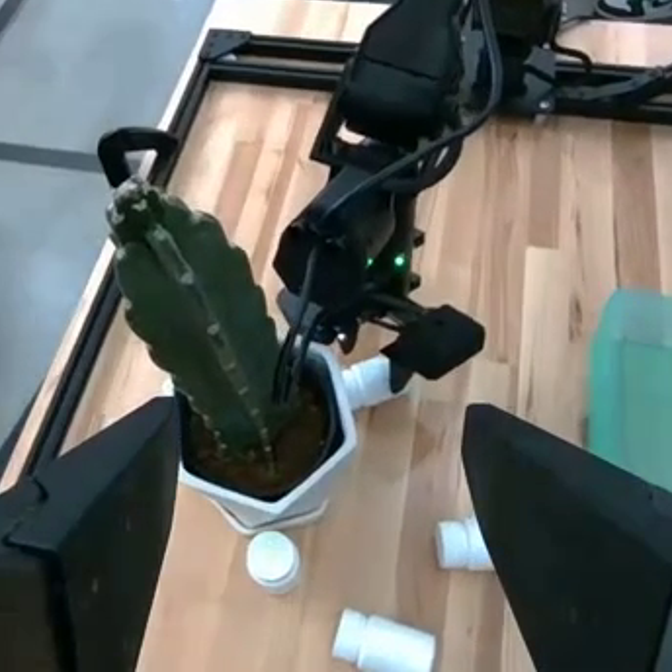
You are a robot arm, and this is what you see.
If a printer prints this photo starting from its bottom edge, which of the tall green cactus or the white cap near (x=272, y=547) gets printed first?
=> the white cap
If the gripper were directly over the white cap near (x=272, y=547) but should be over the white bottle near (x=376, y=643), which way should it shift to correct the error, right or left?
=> right
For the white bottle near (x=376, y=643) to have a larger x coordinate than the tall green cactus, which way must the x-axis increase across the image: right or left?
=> right
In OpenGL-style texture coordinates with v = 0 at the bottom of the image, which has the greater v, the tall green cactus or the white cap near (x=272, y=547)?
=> the tall green cactus
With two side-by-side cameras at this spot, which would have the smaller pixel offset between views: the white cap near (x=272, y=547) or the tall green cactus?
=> the white cap
